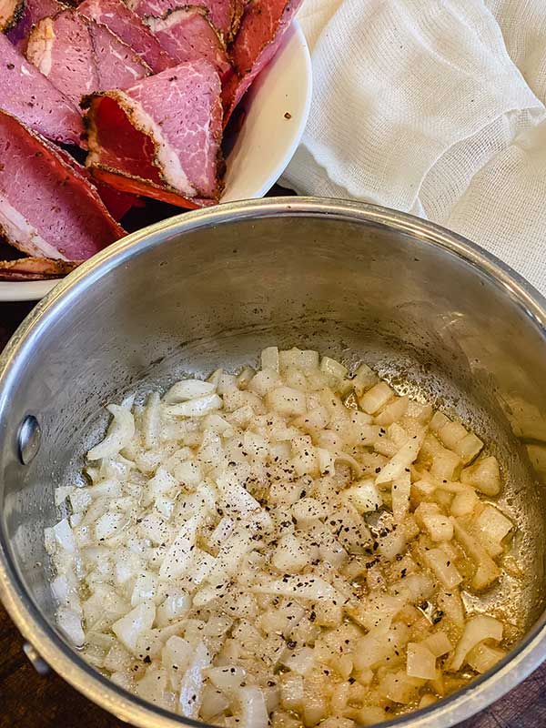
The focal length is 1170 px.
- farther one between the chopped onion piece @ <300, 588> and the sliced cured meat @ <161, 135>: the sliced cured meat
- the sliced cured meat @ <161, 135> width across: 5 cm
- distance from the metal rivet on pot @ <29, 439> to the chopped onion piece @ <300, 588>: 9 cm
